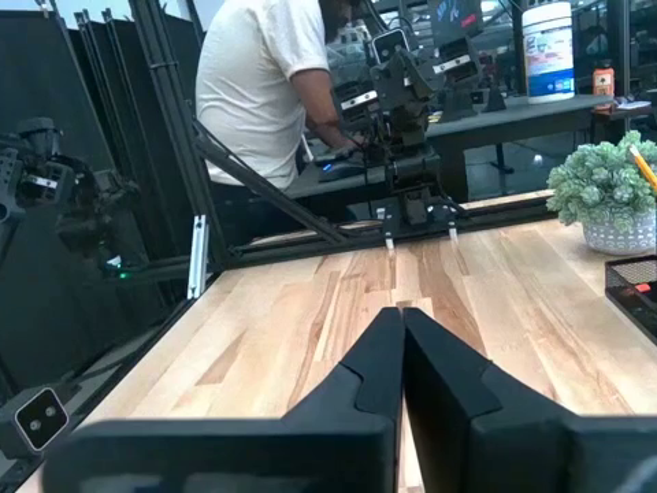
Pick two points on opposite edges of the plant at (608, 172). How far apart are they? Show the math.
True span ≈ 10.1 cm
Edges: (588, 145), (639, 214)
Span in pixels = √((639 − 588)² + (214 − 145)²) = 86 px
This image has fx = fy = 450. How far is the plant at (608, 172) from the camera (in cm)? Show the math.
Depth = focal length × true span ÷ span in pixels = 450 × 10.1 ÷ 86 = 52.8 cm
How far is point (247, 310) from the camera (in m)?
0.615
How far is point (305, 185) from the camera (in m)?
1.116
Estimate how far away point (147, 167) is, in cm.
263.2
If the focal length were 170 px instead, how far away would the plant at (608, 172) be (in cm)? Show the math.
Depth = focal length × true span ÷ span in pixels = 170 × 10.1 ÷ 86 = 20.0 cm
